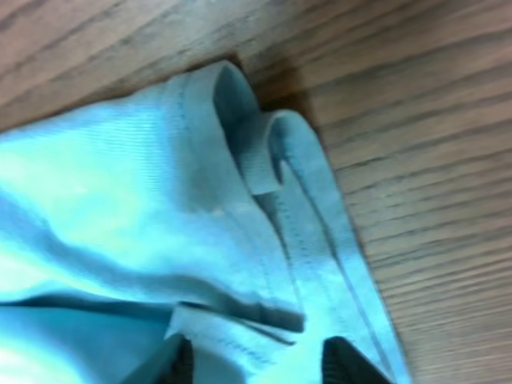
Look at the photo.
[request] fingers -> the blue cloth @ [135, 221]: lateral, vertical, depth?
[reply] 3.9 cm to the left / 1.7 cm up / 4.0 cm forward
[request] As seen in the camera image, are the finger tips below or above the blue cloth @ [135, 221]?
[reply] below
